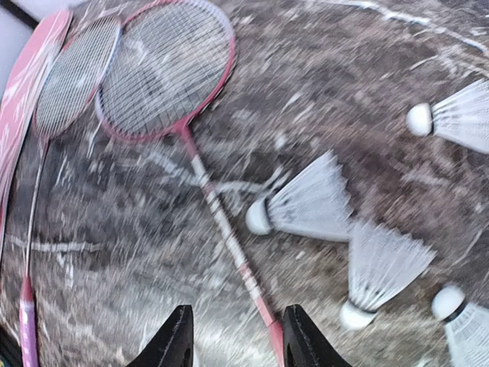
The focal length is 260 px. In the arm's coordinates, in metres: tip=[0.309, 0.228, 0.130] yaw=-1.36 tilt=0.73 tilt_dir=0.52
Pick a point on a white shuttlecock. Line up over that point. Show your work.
White shuttlecock: pixel (383, 278)
Spot straight below the gripper: (276, 280)
Gap right in the picture ≈ 0.085 m
Gap up in the picture ≈ -0.001 m
Picture right, in the arm's axes = (cos(yaw), sin(yaw)) = (cos(-1.36), sin(-1.36)) = (0.209, -0.978)
Picture up, in the arm's axes = (-sin(yaw), cos(yaw)) = (0.978, 0.209)
Move = gap right × picture right + gap up × picture up = 0.085 × (0.209, -0.978) + (-0.001) × (0.978, 0.209) = (0.017, -0.083) m
Goal = tip + move = (0.309, 0.228) + (0.017, -0.083) = (0.326, 0.145) m
Length of the move = √(0.017² + (-0.083)²) = 0.085 m
Already lined up (within 0.02 m)? 0.085 ≥ 0.02, so no
